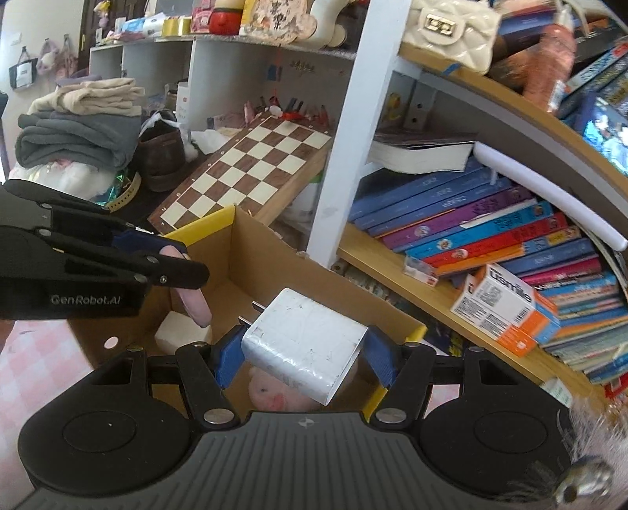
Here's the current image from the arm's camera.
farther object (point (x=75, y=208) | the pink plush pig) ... the pink plush pig
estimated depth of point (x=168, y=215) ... 38.5 cm
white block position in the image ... (x=181, y=333)
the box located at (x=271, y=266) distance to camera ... 32.0 cm
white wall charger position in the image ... (x=302, y=345)
